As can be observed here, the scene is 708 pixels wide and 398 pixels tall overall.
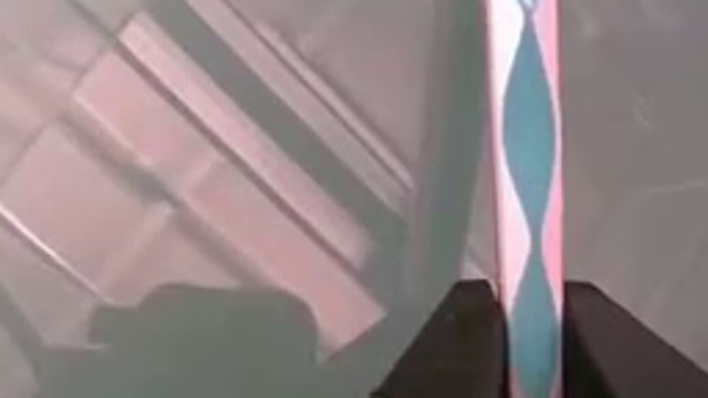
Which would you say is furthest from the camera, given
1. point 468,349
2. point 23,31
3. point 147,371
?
point 23,31

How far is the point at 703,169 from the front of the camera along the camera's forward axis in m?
0.146

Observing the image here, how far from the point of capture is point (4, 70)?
0.161m

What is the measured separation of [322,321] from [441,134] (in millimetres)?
37

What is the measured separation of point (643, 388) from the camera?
75 millimetres

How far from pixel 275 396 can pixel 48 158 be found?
55 mm

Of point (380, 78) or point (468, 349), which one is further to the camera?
point (380, 78)

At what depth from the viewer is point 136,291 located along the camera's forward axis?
0.481 feet

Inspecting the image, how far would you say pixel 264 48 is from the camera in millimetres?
159

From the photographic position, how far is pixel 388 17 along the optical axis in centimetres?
15.9

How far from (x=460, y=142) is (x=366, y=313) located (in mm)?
33

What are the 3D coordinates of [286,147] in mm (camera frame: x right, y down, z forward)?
(-11, -9, 153)

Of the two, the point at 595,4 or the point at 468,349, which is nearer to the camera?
the point at 468,349

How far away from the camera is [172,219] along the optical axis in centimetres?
15.0

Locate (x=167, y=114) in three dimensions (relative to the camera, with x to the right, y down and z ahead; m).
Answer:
(-0.031, -0.014, 0.156)

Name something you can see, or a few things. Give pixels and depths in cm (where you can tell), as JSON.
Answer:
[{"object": "patterned spoon handle", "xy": [515, 45]}, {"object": "white-and-teal patterned handle", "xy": [529, 333], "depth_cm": 9.3}]

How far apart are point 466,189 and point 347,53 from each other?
0.105ft

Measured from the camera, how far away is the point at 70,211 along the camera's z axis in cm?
15.2
